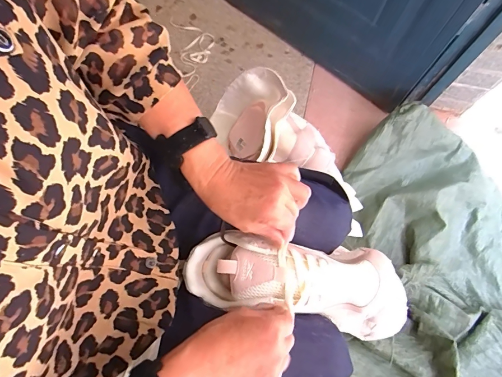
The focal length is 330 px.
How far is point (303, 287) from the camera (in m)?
0.37
